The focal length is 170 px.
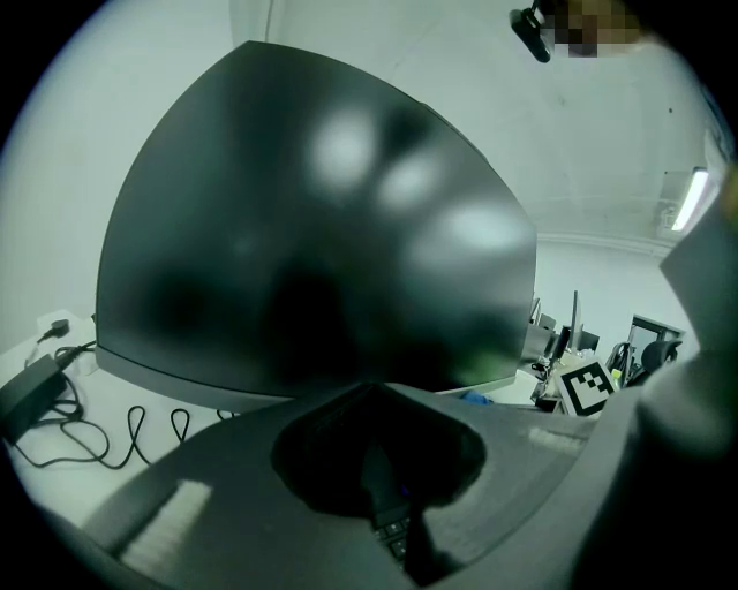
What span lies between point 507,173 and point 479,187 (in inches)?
137.54

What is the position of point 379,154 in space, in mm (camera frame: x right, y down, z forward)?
(7, -113, 118)

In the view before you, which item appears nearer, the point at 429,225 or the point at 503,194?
the point at 429,225

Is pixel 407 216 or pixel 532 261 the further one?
pixel 532 261

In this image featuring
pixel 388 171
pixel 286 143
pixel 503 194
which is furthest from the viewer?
pixel 503 194

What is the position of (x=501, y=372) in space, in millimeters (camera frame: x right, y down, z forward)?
(226, 135, 247)

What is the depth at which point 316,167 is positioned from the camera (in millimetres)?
101

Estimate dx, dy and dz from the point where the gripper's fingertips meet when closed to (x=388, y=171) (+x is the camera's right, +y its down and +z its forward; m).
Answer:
(0.006, -0.154, 0.013)

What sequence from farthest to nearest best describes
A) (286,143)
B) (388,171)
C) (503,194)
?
(503,194) > (388,171) > (286,143)

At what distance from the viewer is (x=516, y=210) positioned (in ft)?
0.718

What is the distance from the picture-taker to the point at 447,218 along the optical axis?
0.154m

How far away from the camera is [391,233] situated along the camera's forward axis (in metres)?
0.131

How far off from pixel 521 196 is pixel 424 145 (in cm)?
400.6

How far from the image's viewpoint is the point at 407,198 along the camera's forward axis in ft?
0.436

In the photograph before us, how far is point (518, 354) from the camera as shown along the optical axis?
0.271 meters

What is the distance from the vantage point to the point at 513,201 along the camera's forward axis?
0.214m

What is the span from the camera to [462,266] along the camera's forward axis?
17.1 cm

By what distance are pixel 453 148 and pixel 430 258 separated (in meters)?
0.139

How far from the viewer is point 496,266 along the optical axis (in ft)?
0.655

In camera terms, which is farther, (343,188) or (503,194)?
(503,194)

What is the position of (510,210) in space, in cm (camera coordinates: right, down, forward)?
(21.4, -13.1, 20.9)

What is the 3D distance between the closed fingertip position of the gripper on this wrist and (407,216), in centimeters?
12.4

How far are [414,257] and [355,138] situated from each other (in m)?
0.108

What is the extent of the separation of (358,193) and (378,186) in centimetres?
1.9

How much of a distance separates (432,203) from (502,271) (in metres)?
0.149

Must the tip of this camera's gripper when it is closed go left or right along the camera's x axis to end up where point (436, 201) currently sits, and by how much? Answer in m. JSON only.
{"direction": "right", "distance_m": 0.053}
